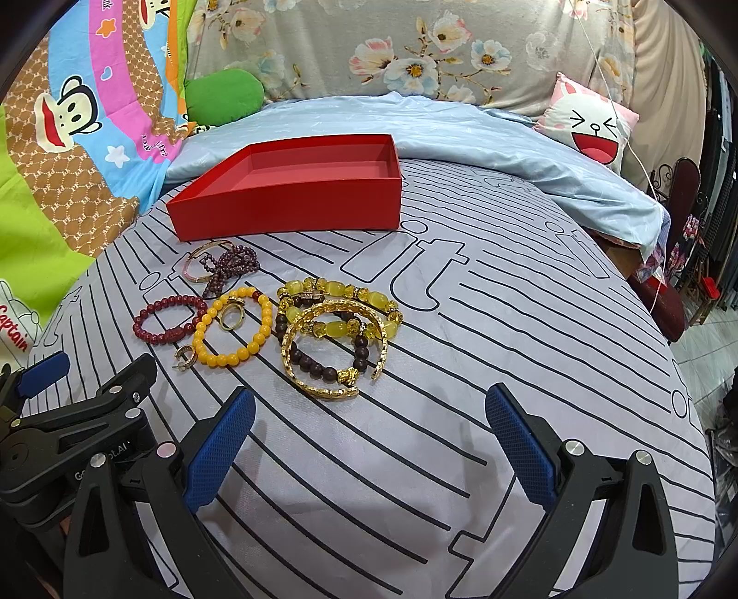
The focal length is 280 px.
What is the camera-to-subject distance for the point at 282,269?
0.219m

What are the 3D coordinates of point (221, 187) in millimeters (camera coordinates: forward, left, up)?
(331, 207, 170)

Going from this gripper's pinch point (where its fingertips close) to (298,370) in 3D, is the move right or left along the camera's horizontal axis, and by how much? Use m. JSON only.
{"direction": "left", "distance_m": 0.042}

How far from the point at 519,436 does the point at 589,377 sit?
0.370 feet

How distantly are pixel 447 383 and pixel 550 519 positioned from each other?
0.358 ft

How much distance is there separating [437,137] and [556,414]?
1.645 ft

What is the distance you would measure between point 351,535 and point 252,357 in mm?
115

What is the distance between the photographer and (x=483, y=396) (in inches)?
5.58

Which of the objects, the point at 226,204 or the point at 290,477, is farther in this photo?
the point at 226,204

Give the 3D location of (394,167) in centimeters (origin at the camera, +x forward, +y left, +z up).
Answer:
(29.3, -2.7, 16.1)

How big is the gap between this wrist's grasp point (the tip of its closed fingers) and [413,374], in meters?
0.033

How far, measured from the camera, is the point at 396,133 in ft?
1.520

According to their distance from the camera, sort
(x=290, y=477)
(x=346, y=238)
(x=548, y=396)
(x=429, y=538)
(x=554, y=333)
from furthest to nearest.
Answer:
(x=346, y=238) > (x=554, y=333) > (x=548, y=396) > (x=290, y=477) > (x=429, y=538)

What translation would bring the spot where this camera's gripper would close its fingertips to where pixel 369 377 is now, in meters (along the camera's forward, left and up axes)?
(0.024, 0.002, 0.000)

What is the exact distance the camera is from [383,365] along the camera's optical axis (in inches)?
6.09

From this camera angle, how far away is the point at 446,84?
87.2 centimetres

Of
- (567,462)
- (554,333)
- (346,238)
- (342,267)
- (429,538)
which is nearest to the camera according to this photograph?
(567,462)

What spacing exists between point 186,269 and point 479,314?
0.253 m

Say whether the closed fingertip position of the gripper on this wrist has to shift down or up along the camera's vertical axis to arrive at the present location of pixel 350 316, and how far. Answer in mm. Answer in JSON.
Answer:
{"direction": "up", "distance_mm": 33}

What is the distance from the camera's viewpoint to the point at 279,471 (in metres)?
0.115

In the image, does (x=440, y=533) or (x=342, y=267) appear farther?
(x=342, y=267)

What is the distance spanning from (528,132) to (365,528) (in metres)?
1.106

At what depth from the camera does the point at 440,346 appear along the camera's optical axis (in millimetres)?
166

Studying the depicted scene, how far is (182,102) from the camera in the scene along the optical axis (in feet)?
2.033

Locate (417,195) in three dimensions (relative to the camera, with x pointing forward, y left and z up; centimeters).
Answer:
(31.8, -5.6, 13.7)

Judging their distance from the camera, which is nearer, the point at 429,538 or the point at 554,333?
the point at 429,538

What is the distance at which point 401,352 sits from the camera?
165 millimetres
